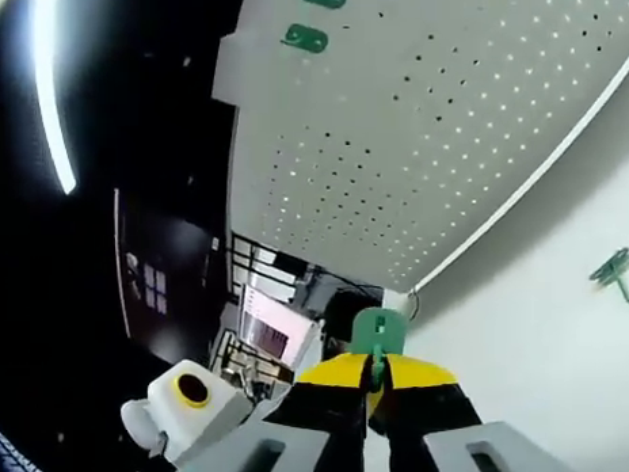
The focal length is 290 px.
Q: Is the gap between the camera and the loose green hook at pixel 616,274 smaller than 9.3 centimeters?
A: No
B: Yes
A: A
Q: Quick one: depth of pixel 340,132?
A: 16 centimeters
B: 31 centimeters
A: B
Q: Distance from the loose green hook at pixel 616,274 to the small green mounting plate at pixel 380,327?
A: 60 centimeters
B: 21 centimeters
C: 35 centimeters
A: B
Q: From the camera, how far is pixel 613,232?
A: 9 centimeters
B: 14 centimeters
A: B
